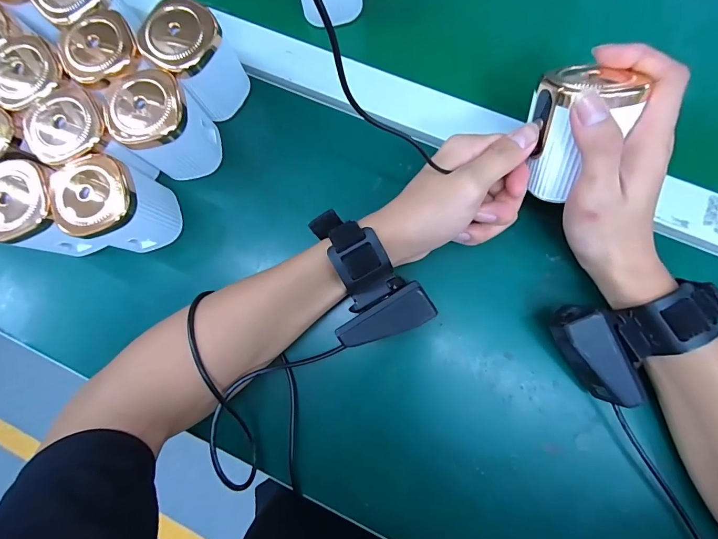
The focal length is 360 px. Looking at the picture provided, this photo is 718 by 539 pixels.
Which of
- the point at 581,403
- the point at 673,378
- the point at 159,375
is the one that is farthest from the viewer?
the point at 581,403

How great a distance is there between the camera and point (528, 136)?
233mm

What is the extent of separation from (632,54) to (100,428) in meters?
0.386

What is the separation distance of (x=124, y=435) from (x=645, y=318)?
0.335 meters

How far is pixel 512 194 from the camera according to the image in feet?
0.782

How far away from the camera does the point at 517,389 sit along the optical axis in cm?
28.1

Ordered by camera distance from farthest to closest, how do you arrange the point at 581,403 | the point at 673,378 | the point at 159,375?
the point at 581,403 → the point at 673,378 → the point at 159,375

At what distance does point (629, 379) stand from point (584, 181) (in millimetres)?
134

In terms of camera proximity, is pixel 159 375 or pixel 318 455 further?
pixel 318 455

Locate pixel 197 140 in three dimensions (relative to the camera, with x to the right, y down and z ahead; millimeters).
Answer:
(-132, -106, 283)

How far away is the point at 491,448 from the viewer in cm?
27.9

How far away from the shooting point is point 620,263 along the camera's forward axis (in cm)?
23.6

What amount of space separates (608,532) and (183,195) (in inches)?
16.47

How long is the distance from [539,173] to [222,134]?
260 mm

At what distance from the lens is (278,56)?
12.34 inches

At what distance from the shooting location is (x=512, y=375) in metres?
0.283

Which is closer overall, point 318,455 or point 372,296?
point 372,296

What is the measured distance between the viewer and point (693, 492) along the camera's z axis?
0.865 feet

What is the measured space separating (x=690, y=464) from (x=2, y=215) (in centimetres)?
52.1

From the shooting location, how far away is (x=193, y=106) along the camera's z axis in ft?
0.883

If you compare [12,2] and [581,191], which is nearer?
[581,191]

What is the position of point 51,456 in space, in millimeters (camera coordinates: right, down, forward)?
(-170, 102, 194)

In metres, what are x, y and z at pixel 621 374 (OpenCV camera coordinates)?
(0.171, 0.068, 0.243)
